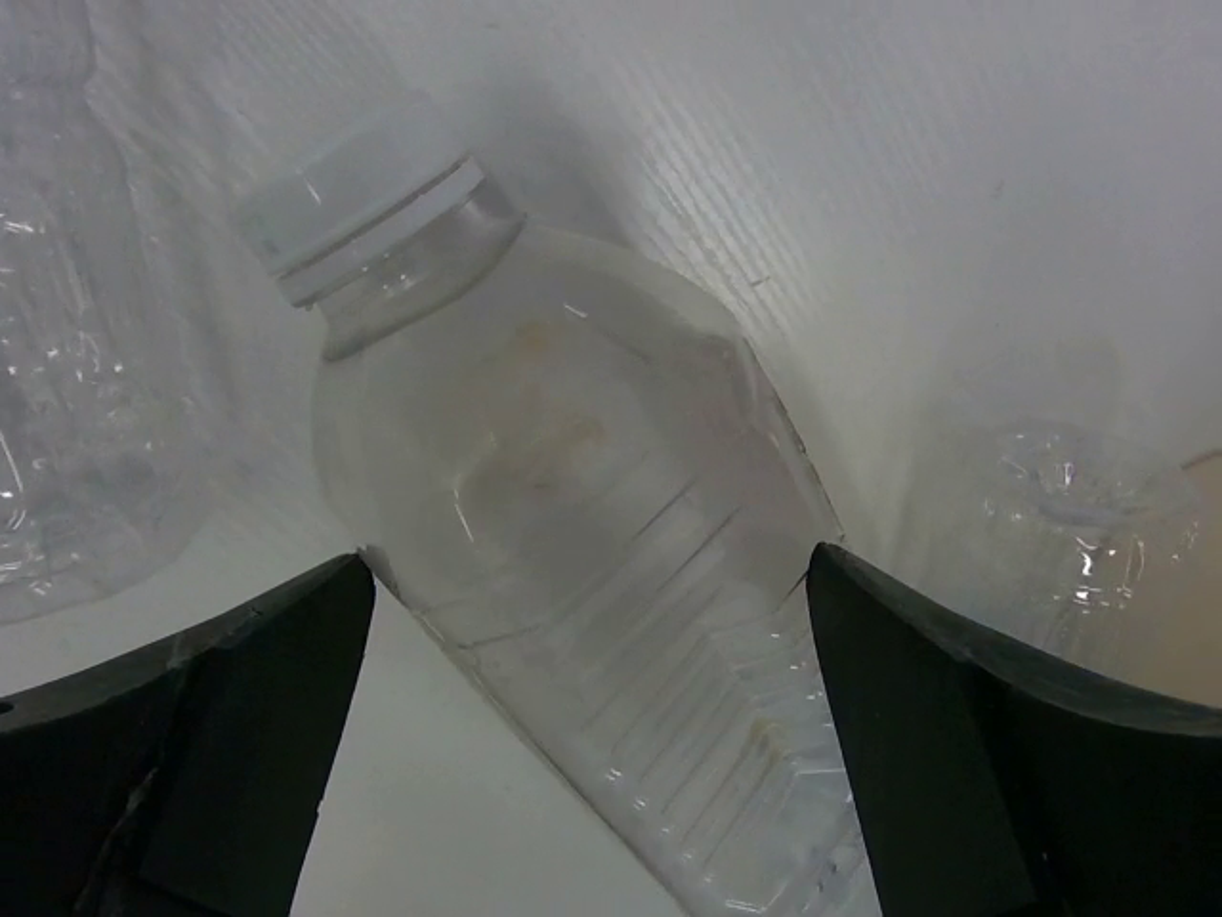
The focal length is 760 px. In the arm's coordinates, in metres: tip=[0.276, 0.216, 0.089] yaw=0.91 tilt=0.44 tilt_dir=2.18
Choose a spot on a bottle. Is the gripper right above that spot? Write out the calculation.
Bottle: pixel (562, 459)
Where the gripper would land: (570, 473)
Offset right in the picture ≈ -0.002 m
Offset up in the picture ≈ 0.003 m
Picture right, in the arm's axes = (cos(yaw), sin(yaw)) = (cos(0.91), sin(0.91)) = (0.614, 0.790)
Picture up, in the arm's axes = (-sin(yaw), cos(yaw)) = (-0.790, 0.614)
Move = offset right · picture right + offset up · picture up = -0.002 · (0.614, 0.790) + 0.003 · (-0.790, 0.614) = (-0.004, 0.000) m
New position = tip + move = (0.276, 0.216) + (-0.004, 0.000) = (0.272, 0.216) m
Distance to move = √((-0.004)² + 0.000²) = 0.004 m
Lined up (within 0.02 m)? 0.004 < 0.02, so yes
